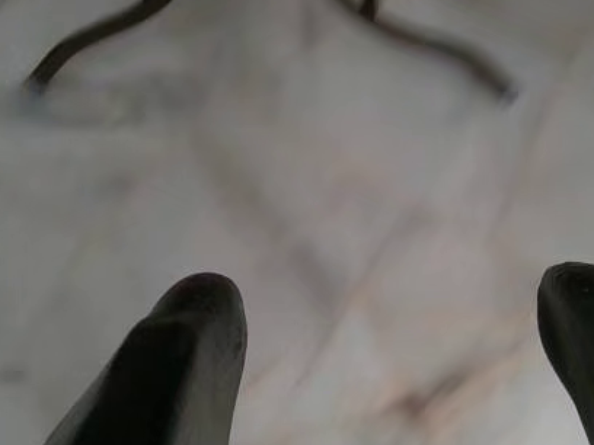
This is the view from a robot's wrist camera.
measured depth of point [326, 290] = 28.9in
point [125, 63] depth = 33.7in
point [10, 99] z-depth = 33.6in
direct distance point [10, 99]–point [206, 89] = 10.7in
camera depth of point [526, 215] = 30.7in
point [127, 226] camera range = 31.6in
